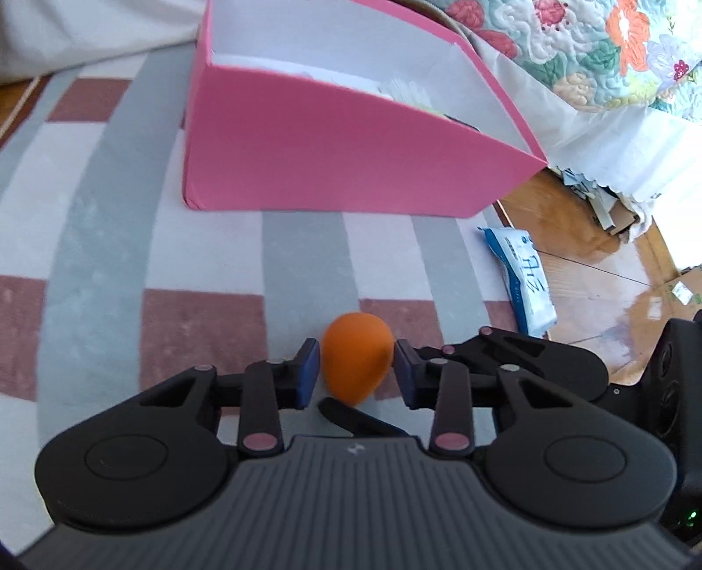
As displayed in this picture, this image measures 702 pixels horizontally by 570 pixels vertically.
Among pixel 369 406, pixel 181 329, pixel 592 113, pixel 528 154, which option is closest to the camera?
pixel 181 329

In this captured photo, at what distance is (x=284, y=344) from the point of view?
0.182 metres

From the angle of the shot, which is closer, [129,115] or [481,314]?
[129,115]

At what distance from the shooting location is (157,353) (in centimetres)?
14.5

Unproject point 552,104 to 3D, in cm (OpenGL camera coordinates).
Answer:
(28.0, 23.5, -35.2)

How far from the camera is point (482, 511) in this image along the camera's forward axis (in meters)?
0.041

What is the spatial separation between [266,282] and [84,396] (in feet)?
0.420

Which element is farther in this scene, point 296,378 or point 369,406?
point 369,406

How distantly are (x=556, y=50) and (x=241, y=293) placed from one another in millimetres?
446

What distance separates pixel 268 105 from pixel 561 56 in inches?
15.49

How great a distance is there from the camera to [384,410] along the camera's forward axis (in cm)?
19.1

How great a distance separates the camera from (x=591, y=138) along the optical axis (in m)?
0.490

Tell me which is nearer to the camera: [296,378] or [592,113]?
[296,378]

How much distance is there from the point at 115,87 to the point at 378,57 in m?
0.289

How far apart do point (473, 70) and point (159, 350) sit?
1.290 feet

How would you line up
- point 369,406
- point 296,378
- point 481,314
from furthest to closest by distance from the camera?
point 481,314, point 369,406, point 296,378

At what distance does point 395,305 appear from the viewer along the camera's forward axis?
234 millimetres

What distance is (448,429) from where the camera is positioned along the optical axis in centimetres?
6.5

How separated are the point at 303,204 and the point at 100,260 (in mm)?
142

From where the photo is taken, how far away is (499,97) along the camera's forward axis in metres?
0.286

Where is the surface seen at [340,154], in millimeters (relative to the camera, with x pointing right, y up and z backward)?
(-7, 69, -185)

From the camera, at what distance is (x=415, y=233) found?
0.925ft

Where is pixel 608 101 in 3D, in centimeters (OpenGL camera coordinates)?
(37.7, 25.2, -32.2)
